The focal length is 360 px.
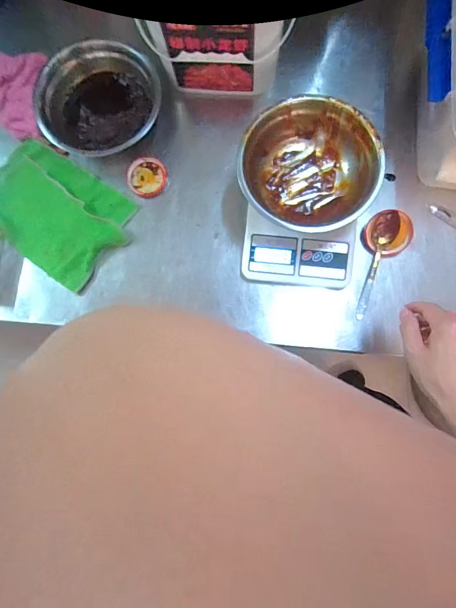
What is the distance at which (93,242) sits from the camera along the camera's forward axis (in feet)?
1.783

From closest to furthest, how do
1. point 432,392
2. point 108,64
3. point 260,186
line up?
point 432,392, point 260,186, point 108,64

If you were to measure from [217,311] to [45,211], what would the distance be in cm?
30.7

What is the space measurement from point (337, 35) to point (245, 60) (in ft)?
0.865

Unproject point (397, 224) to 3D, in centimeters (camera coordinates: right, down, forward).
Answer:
(24.2, -11.4, 50.9)

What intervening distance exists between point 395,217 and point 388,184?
0.073 metres

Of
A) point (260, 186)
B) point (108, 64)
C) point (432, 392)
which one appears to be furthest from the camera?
point (108, 64)

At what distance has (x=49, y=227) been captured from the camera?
54.6 centimetres

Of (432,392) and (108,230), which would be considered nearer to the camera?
(432,392)

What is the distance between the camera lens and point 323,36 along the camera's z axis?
0.642 meters

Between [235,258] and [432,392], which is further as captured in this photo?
[235,258]

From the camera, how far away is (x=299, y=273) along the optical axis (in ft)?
1.708

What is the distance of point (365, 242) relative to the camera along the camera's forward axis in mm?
532

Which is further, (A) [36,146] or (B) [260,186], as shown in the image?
(A) [36,146]

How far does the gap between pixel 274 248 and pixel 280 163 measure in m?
0.123

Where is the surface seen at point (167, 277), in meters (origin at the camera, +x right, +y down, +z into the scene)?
(-0.093, -0.040, 0.546)

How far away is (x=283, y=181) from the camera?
1.689 feet

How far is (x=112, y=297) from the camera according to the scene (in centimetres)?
53.9

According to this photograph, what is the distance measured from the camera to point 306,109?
48.1 cm

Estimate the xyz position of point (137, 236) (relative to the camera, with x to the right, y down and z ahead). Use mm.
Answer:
(-140, -104, 549)

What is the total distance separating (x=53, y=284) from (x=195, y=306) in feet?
0.727

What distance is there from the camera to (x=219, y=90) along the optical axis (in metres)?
0.560

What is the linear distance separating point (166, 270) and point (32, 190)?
0.245m
